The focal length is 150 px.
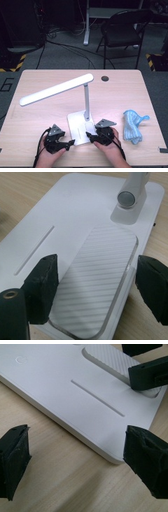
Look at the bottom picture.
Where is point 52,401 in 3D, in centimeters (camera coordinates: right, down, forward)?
(-2.3, -1.9, 10.8)

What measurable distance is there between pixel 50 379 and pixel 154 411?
0.328 feet

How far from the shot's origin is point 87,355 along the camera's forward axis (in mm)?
152

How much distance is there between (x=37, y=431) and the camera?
0.117m

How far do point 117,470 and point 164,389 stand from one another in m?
0.116

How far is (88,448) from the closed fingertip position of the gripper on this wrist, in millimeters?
17

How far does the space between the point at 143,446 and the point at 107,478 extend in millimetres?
51

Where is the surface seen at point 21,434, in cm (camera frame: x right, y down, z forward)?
(-3.3, 0.4, 7.6)

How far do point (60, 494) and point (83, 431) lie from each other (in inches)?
1.78

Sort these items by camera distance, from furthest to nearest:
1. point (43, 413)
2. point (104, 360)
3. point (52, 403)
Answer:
1. point (104, 360)
2. point (43, 413)
3. point (52, 403)

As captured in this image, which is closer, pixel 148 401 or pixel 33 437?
pixel 33 437

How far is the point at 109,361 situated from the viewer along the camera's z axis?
0.157 m

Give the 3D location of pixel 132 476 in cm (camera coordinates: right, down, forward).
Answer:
(3.8, 3.8, 12.5)

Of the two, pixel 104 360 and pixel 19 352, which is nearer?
pixel 19 352

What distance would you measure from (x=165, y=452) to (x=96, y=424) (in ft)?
0.166

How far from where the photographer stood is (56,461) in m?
0.111

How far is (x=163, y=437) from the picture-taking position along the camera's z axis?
158 mm

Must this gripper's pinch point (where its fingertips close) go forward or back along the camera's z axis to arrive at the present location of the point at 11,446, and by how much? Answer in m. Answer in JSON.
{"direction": "back", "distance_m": 0.050}

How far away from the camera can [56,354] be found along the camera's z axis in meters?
0.139

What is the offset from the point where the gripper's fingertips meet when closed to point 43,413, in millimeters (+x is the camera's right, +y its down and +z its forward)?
(-29, -20, 14)

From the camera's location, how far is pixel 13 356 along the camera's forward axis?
12.8 centimetres

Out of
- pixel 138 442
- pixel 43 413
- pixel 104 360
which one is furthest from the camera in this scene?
pixel 104 360

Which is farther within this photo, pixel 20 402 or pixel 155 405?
pixel 155 405

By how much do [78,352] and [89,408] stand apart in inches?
3.19

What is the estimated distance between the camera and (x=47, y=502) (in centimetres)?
9.5

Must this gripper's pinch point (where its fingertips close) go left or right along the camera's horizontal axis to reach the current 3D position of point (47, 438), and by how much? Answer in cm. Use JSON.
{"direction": "left", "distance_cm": 2.4}

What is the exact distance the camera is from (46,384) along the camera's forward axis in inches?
4.52
